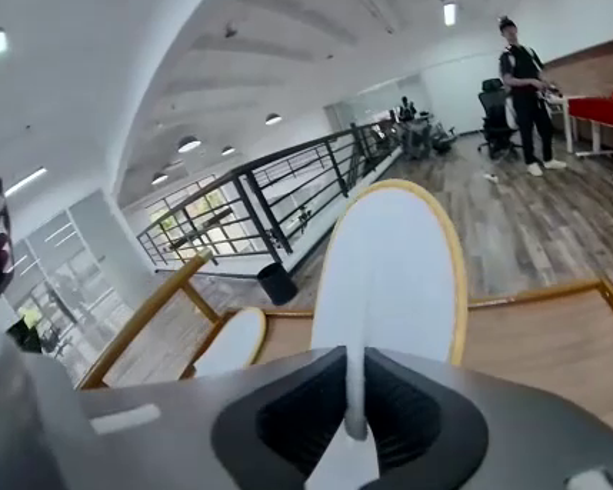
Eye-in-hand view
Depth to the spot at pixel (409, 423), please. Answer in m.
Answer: Close to 0.066 m.
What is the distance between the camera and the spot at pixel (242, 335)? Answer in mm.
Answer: 372 mm or so.
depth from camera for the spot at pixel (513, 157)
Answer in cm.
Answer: Approximately 200.8 cm.
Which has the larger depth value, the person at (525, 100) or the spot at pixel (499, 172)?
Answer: That would be the spot at pixel (499, 172).
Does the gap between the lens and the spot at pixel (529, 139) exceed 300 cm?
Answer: No.
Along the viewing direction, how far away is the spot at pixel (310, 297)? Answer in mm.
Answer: 1541 mm.
